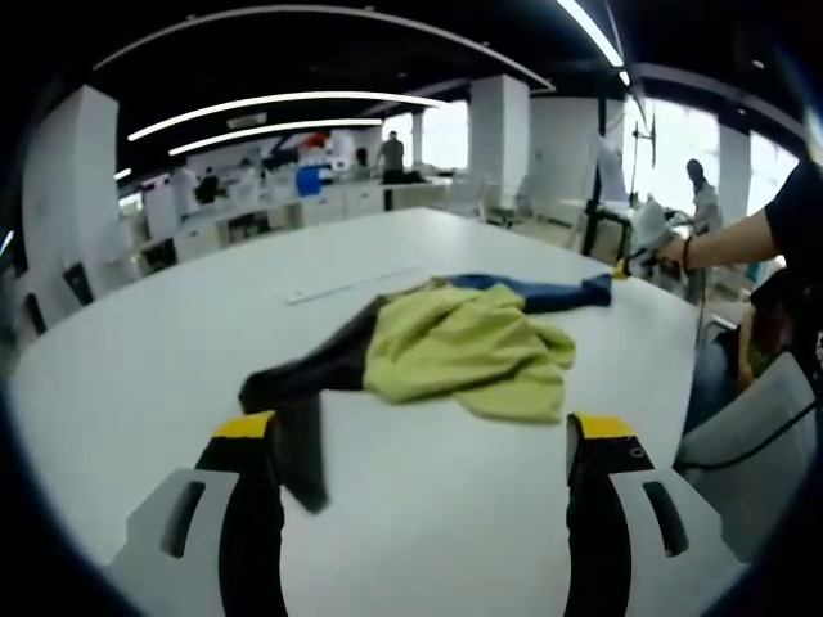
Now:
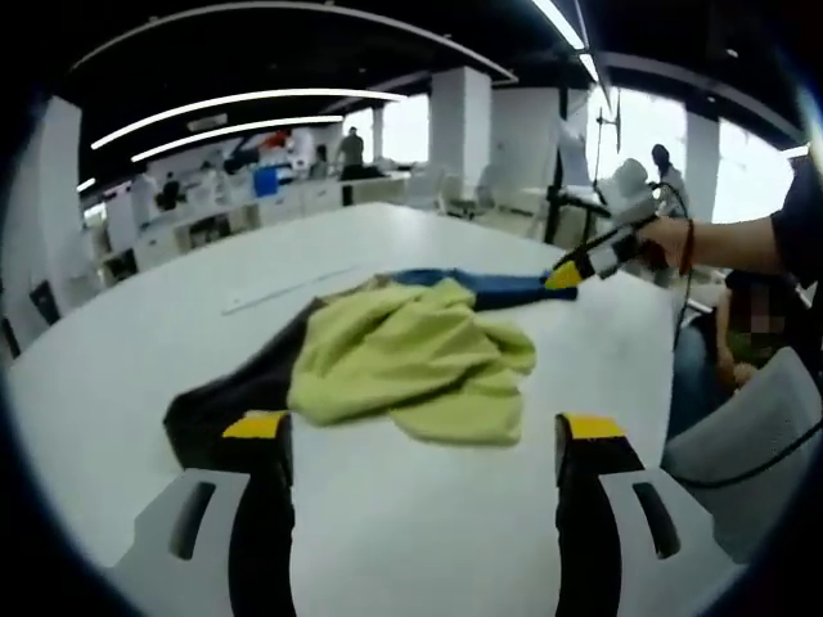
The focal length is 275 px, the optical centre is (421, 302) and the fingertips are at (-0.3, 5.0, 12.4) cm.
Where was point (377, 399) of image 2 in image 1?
[444, 382]
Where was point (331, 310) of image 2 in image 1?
[396, 306]
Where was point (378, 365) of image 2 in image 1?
[443, 355]
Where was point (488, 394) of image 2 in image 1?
[538, 381]
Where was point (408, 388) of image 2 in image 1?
[470, 374]
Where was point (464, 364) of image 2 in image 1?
[518, 356]
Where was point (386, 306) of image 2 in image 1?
[445, 305]
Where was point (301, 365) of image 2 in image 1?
[374, 352]
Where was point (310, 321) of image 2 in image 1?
[379, 315]
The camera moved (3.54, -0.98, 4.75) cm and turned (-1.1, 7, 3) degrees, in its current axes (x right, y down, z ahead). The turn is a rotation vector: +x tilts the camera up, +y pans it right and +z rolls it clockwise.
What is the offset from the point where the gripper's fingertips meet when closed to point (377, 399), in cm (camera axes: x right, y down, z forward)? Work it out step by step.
Match in image 1: (444, 382)
Lens distortion: too large to triangulate
Depth by eye ≈ 24.0 cm
Right of the camera ≈ -4.1 cm
Down from the camera ≈ 8.9 cm
From the fingertips = (right, down, depth) − fingertips = (-4.1, 8.9, 24.0) − (-0.3, 5.0, 12.4) = (-3.8, 3.9, 11.6) cm
Between the fingers? no
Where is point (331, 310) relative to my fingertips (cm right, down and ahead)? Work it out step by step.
Match in image 1: (396, 306)
Lens distortion: too large to triangulate
Depth by eye ≈ 33.8 cm
Right of the camera ≈ -11.6 cm
Down from the camera ≈ 1.0 cm
From the fingertips = (right, down, depth) − fingertips = (-11.6, 1.0, 33.8) − (-0.3, 5.0, 12.4) = (-11.3, -4.0, 21.4) cm
Between the fingers? no
